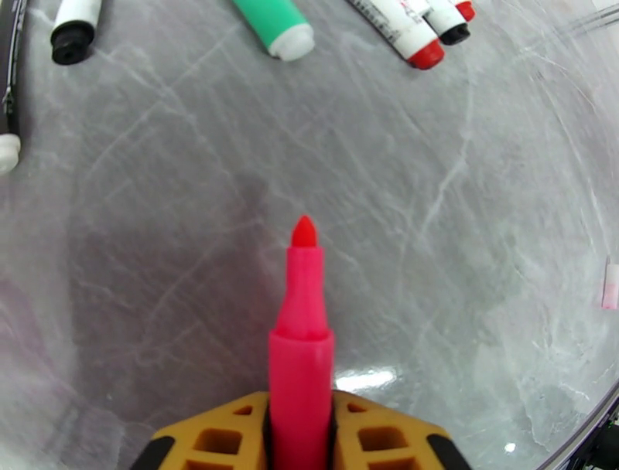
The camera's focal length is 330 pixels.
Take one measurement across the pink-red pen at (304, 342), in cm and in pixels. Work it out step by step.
Actual size ≈ 1.5 cm
Edges: (268, 342), (333, 342)
Size in pixels = 333 - 268 = 65 px
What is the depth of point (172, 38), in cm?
8.2
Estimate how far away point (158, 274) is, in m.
0.08
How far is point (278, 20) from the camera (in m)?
0.08
